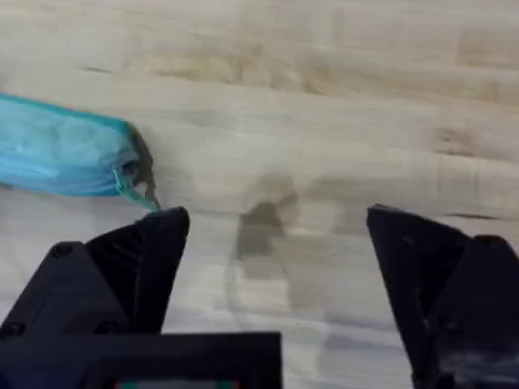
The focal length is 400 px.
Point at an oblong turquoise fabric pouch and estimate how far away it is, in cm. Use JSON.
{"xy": [34, 145], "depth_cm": 34.9}
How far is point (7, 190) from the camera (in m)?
0.41
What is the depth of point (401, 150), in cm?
39.1
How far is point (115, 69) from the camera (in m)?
0.41
